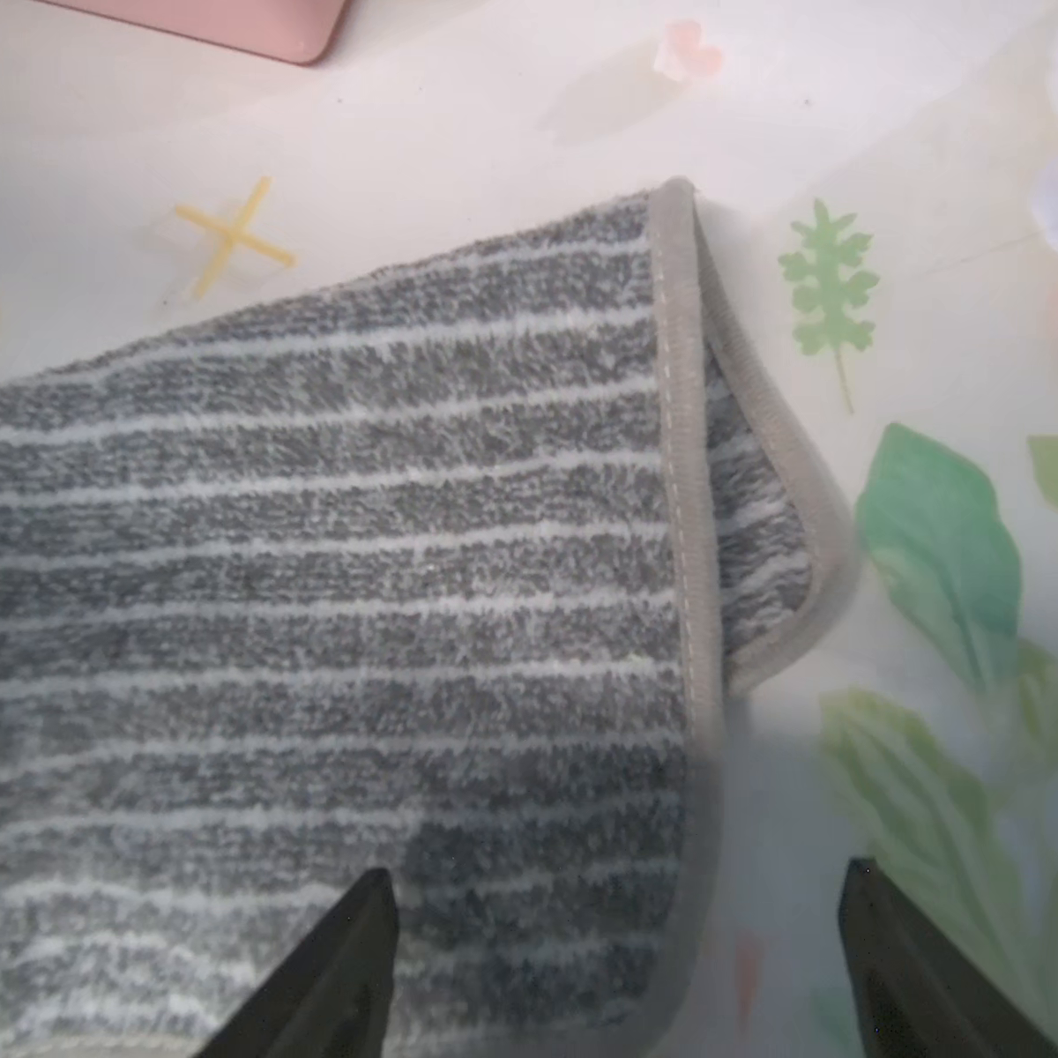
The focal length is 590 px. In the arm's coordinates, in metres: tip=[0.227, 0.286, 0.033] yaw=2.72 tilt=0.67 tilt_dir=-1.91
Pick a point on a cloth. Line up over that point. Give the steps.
Cloth: at (326, 589)
Where the gripper would land: (605, 858)
Error right in the image ≈ -0.055 m
Error up in the image ≈ 0.045 m
Image right, in the arm's axes = (cos(yaw), sin(yaw)) = (cos(2.72), sin(2.72)) = (-0.912, 0.409)
Image up, in the arm's axes = (-sin(yaw), cos(yaw)) = (-0.409, -0.912)
Move = error right · image right + error up · image up = -0.055 · (-0.912, 0.409) + 0.045 · (-0.409, -0.912) = (0.032, -0.064) m
Goal = tip + move = (0.227, 0.286) + (0.032, -0.064) = (0.259, 0.222) m
Length of the move = √(0.032² + (-0.064)²) = 0.072 m
Already lined up (within 0.02 m)? 0.072 ≥ 0.02, so no
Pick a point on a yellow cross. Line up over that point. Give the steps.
Yellow cross: at (233, 233)
Where the gripper would land: (605, 858)
Error right in the image ≈ -0.092 m
Error up in the image ≈ 0.127 m
Image right, in the arm's axes = (cos(yaw), sin(yaw)) = (cos(2.72), sin(2.72)) = (-0.912, 0.409)
Image up, in the arm's axes = (-sin(yaw), cos(yaw)) = (-0.409, -0.912)
Move = error right · image right + error up · image up = -0.092 · (-0.912, 0.409) + 0.127 · (-0.409, -0.912) = (0.032, -0.153) m
Goal = tip + move = (0.227, 0.286) + (0.032, -0.153) = (0.259, 0.133) m
Length of the move = √(0.032² + (-0.153)²) = 0.156 m
Already lined up (within 0.02 m)? 0.156 ≥ 0.02, so no
